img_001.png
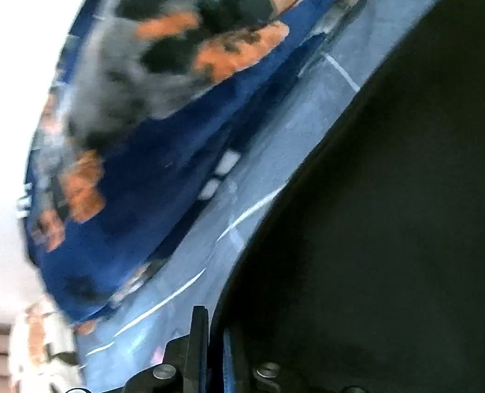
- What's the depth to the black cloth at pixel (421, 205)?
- About 4.4 inches
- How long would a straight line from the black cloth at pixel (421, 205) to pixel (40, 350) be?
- About 30.2 inches
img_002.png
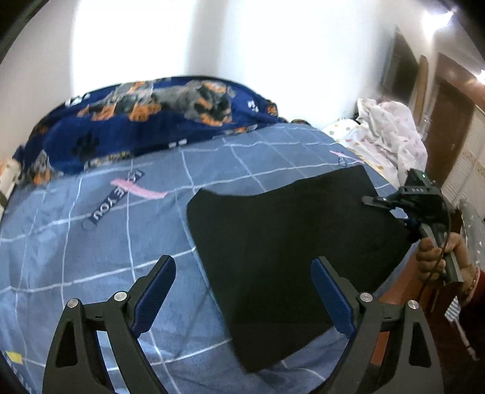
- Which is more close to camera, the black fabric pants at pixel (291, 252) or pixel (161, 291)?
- Pixel (161, 291)
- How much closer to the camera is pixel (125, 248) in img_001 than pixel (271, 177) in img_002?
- 5.3 inches
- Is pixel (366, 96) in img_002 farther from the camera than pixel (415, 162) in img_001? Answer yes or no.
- Yes
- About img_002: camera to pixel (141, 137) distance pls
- About 14.6 inches
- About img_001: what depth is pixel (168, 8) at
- About 5.9 inches
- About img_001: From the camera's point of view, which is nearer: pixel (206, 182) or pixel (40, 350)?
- Pixel (206, 182)
